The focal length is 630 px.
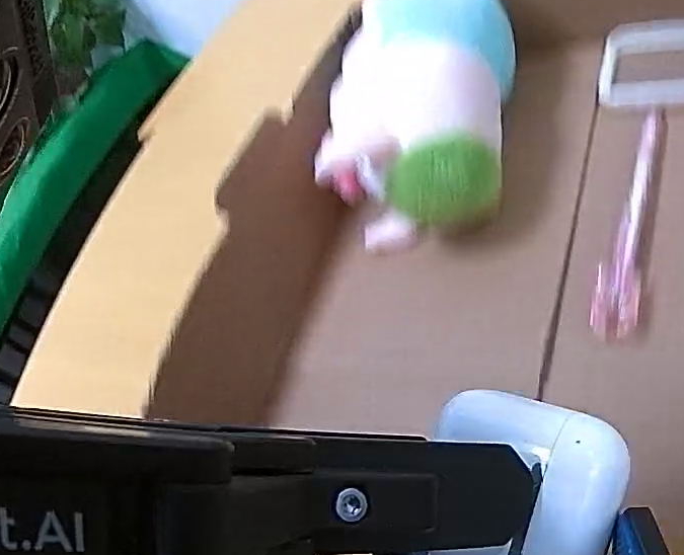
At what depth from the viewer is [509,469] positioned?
9.8 centimetres

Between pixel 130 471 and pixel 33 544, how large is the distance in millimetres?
15

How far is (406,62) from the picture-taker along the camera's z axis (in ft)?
1.130

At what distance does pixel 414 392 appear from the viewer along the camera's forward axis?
0.326 meters

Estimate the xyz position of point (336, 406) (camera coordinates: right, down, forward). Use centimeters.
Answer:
(-0.4, 7.3, 35.2)

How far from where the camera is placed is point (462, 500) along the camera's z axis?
0.093m

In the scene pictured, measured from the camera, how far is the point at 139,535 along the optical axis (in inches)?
2.56

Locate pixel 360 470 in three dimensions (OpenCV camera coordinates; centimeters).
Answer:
(0.2, 2.7, 8.6)

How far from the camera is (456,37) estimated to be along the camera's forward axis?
13.97 inches

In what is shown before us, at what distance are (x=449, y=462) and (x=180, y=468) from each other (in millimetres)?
45

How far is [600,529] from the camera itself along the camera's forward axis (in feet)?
0.331

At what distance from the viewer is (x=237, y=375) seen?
1.208 feet

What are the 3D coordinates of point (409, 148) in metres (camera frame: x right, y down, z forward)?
(0.034, -0.068, 0.324)

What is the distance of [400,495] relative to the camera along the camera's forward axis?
0.284 feet

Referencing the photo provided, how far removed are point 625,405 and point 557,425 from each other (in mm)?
174
